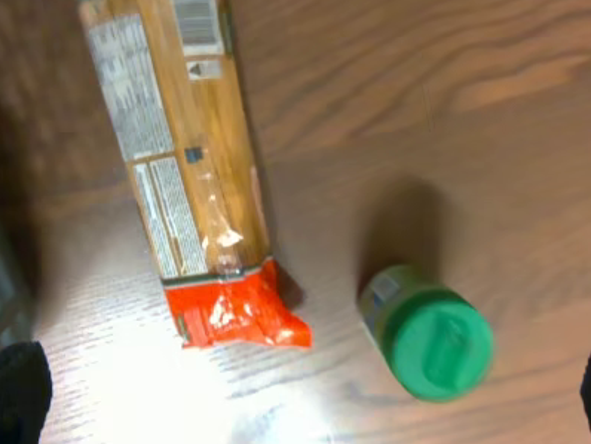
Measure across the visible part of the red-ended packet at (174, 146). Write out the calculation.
Real size ≈ 7.8 cm
Endpoints: (124, 159), (246, 128)
Size in pixels = √((246 - 124)² + (159 - 128)²) = 126 px
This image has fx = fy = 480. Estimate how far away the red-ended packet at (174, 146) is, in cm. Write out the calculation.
Depth = focal length · real size / size in pixels = 480 · 7.8 / 126 = 29.7 cm
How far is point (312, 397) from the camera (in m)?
0.38
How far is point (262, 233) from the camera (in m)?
0.32
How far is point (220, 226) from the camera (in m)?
0.30
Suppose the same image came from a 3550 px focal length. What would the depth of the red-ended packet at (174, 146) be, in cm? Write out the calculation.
Depth = focal length · real size / size in pixels = 3550 · 7.8 / 126 = 219.8 cm
